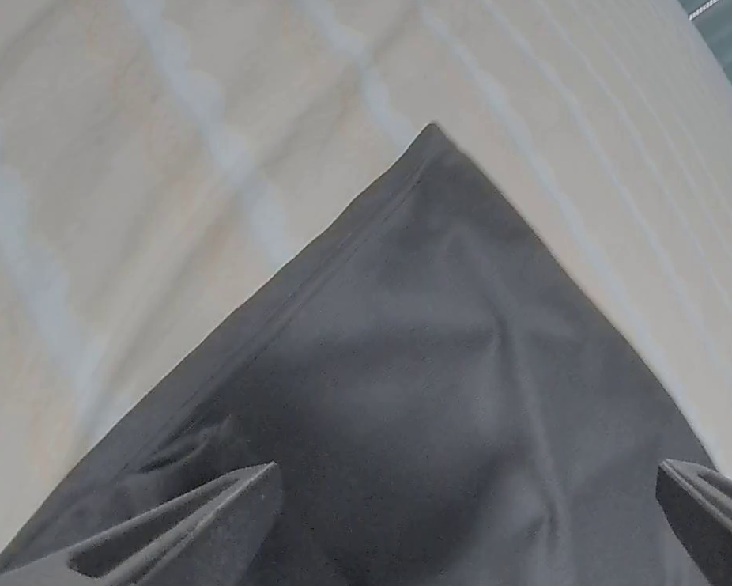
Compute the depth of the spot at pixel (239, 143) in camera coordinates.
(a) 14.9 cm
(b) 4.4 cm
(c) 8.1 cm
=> a
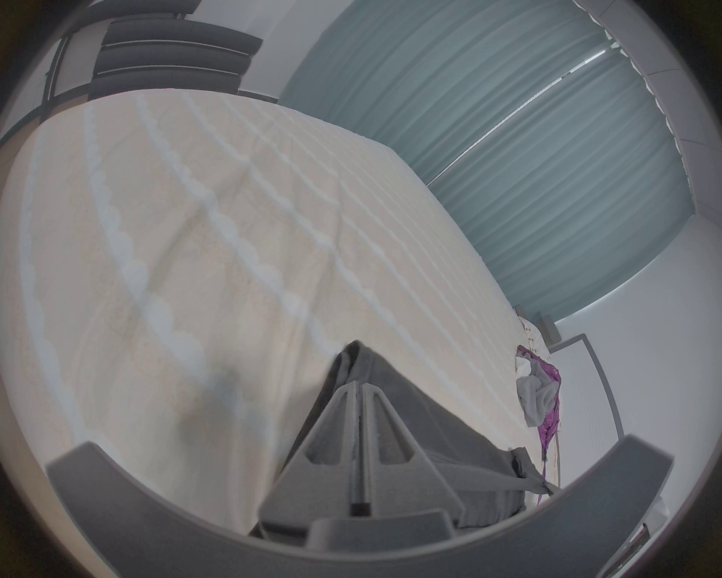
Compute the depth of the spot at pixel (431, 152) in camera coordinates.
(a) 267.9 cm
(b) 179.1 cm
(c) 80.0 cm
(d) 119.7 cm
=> d
